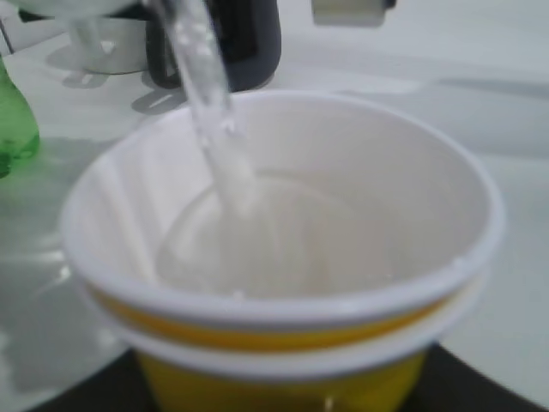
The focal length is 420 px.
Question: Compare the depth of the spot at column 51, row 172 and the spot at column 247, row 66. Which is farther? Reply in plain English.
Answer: Comparing how far the spot at column 51, row 172 and the spot at column 247, row 66 are from the camera, the farther is the spot at column 247, row 66.

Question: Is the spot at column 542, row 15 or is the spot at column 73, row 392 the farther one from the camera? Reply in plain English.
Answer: Checking the spot at column 542, row 15 against the spot at column 73, row 392, the farther from the camera turns out to be the spot at column 542, row 15.

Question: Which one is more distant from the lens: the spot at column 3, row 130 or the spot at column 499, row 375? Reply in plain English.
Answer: Of the pair the spot at column 3, row 130 and the spot at column 499, row 375, the one farther out is the spot at column 3, row 130.

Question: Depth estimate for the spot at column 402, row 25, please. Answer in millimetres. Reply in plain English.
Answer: The z-distance from the camera to the spot at column 402, row 25 is 424 millimetres.

